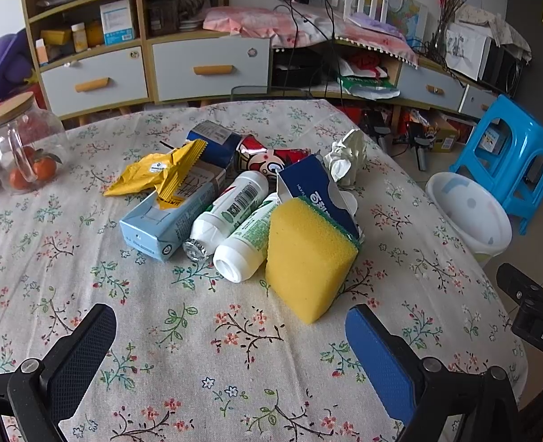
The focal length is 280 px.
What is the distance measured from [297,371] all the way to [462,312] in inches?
7.92

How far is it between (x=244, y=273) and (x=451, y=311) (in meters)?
0.230

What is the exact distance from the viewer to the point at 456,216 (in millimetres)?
481

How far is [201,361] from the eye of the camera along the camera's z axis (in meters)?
0.193

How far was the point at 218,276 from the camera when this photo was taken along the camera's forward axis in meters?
0.253

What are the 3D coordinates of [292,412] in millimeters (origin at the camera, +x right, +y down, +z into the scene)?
(21, 144, 172)

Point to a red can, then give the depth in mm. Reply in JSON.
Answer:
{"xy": [264, 158], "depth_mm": 318}

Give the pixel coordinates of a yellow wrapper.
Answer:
(158, 169)

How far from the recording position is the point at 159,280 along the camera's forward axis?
238mm

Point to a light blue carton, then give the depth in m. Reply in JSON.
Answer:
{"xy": [169, 217], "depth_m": 0.245}

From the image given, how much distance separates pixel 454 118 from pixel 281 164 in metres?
1.489

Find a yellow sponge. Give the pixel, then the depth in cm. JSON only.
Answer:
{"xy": [308, 259], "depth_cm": 18.2}

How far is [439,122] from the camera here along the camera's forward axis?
1188mm

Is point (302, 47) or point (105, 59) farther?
point (302, 47)

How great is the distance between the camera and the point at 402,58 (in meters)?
0.906

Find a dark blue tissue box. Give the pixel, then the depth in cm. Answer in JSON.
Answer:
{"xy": [315, 190], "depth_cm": 25.4}

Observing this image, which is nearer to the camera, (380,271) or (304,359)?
(304,359)

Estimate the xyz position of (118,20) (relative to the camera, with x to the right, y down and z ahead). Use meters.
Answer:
(-0.471, -0.674, 0.622)

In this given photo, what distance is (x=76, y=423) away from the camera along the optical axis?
12.8 centimetres

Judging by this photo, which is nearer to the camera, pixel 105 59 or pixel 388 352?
pixel 388 352

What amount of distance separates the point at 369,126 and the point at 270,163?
3.005 feet

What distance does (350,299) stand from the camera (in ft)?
0.816
